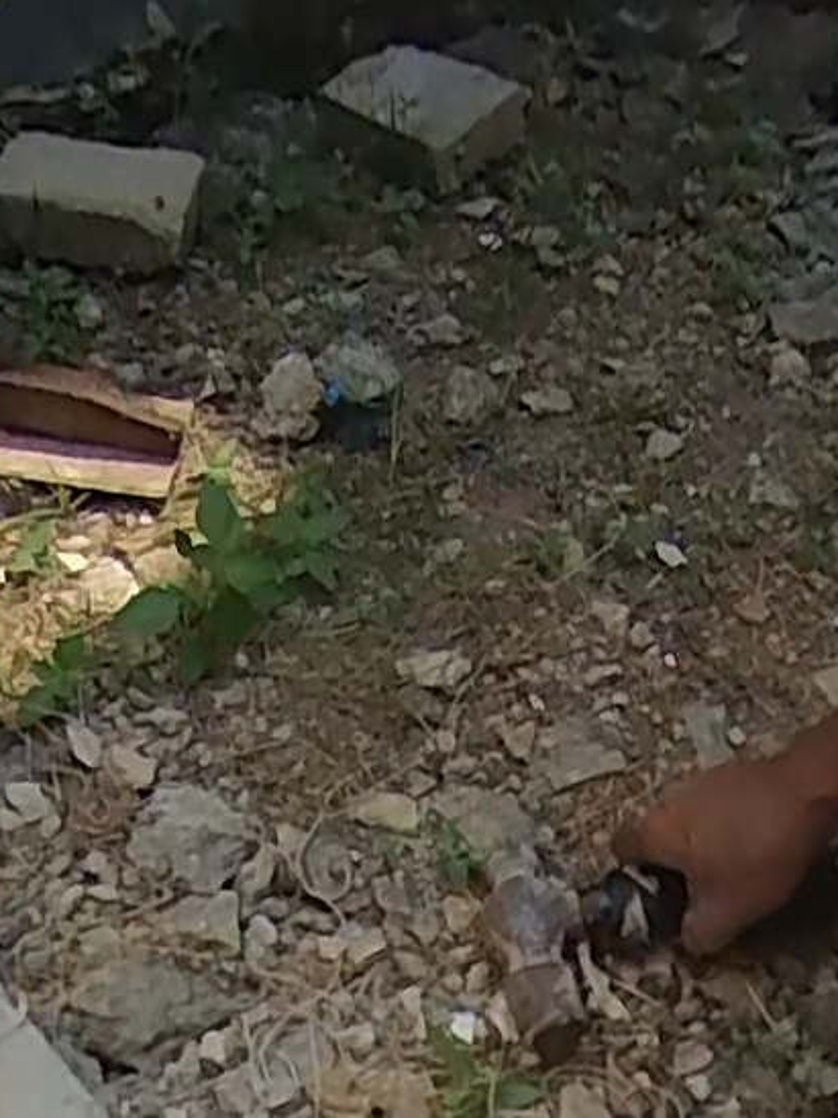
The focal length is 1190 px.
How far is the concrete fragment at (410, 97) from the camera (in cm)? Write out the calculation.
Endpoints: (320, 90), (526, 97)
True size ≈ 23.0 cm
Size in the image = √((526 − 320)² + (97 − 90)²) = 206 px
Distance from the camera = focal length × true size / size in the image = 1190 × 23.0 / 206 = 132.9 cm
